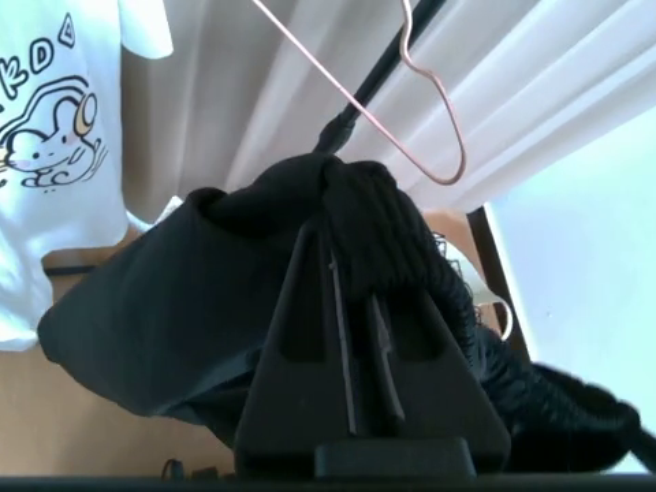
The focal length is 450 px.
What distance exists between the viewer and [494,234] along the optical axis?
163.1 centimetres

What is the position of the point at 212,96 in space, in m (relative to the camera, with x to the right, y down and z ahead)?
(-0.224, -0.292, 0.864)

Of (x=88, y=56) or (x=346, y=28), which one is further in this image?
(x=346, y=28)

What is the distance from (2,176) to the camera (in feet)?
1.661

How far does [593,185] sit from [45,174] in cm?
137.2

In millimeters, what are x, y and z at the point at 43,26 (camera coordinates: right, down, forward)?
(-261, -202, 397)

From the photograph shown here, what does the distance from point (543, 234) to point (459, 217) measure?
12.56 inches

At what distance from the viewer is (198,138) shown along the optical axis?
1009mm

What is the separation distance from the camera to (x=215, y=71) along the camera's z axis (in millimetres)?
791

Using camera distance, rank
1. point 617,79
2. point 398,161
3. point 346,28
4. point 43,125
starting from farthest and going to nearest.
point 398,161
point 617,79
point 346,28
point 43,125

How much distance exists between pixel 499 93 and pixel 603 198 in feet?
1.849

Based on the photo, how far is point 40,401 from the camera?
1.021 meters

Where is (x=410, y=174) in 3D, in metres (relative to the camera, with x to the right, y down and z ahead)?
(0.246, -0.212, 1.330)

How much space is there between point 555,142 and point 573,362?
0.688 meters

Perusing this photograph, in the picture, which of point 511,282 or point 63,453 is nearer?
point 63,453

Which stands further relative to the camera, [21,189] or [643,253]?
[643,253]

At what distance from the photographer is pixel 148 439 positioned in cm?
108.3

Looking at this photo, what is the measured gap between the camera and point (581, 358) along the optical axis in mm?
1382

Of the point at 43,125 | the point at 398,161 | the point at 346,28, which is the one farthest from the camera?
the point at 398,161

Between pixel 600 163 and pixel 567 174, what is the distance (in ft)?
0.332

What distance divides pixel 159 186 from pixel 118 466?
2.233 ft

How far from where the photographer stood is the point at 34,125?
454 mm

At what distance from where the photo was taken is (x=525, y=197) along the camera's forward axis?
4.990 feet
